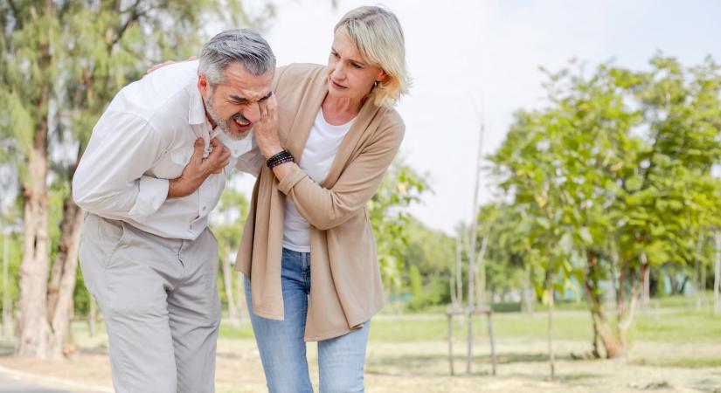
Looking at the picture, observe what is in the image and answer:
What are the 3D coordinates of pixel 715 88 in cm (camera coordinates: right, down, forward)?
(398, -121, 911)

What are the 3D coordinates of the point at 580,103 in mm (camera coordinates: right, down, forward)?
(2469, -1044, 9102)

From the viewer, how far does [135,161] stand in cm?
227

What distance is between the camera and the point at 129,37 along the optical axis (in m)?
10.7

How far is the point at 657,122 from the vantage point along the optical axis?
9.37 meters

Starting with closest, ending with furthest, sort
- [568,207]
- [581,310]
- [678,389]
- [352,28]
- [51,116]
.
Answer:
[352,28] < [678,389] < [568,207] < [51,116] < [581,310]

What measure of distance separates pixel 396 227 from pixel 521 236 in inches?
74.8

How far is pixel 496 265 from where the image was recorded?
105ft

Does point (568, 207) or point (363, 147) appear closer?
point (363, 147)

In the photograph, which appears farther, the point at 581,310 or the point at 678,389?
the point at 581,310

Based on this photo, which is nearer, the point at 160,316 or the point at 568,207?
the point at 160,316

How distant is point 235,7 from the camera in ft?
35.8

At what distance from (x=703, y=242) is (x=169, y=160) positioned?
1004 cm

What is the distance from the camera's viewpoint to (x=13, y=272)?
28.9 meters

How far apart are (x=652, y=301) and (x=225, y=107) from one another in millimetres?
29682

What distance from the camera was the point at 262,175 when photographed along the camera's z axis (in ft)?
8.31

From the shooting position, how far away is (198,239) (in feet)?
8.64

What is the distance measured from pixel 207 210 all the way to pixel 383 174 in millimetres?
570

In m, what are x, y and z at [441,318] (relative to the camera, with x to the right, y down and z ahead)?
(2.72, 4.07, 27.12)

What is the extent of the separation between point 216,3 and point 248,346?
6.38 metres

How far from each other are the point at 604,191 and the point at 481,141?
1615 mm

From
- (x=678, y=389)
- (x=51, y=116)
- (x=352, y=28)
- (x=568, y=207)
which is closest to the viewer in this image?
(x=352, y=28)

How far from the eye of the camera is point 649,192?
870 centimetres
